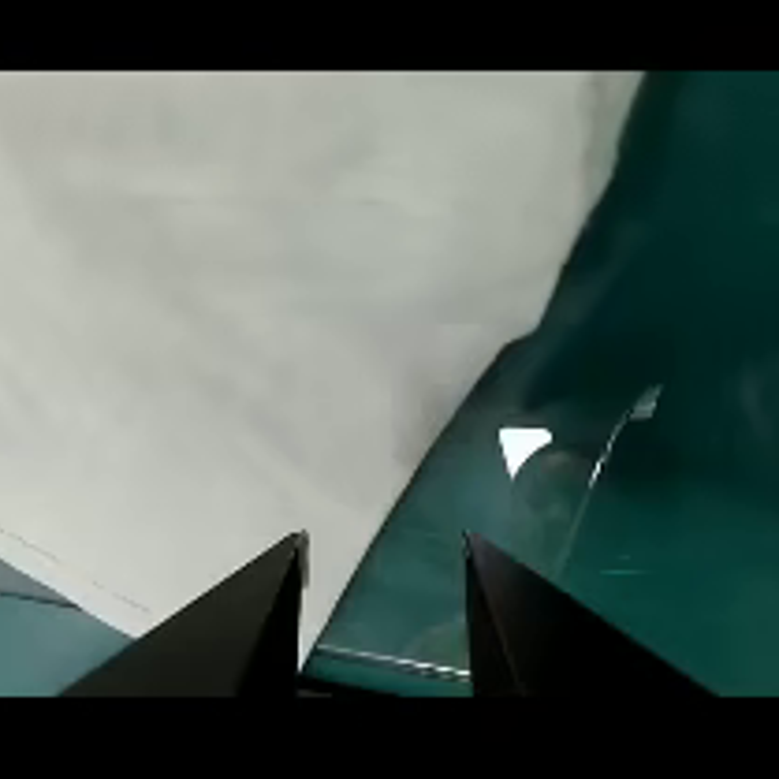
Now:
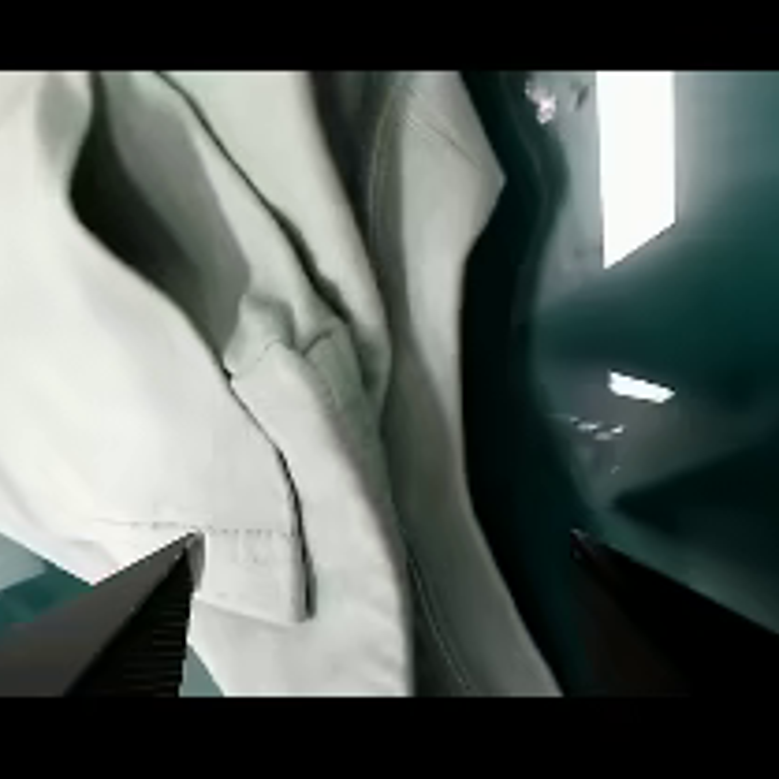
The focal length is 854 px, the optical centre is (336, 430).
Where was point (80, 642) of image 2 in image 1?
on the gripper
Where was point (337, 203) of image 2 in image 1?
out of view
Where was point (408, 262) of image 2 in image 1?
out of view
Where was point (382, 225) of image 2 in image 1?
out of view
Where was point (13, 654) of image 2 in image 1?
on the gripper
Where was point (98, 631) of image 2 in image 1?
on the gripper
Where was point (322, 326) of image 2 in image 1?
out of view
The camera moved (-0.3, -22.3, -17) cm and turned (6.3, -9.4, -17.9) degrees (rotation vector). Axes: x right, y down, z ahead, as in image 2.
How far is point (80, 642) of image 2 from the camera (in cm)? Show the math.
Same point in image 1: it moves with the camera, so can't triangulate
Estimated depth ≈ 11.8 cm
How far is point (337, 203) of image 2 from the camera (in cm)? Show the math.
Same point in image 1: out of view, so can't triangulate
Estimated depth ≈ 15.6 cm
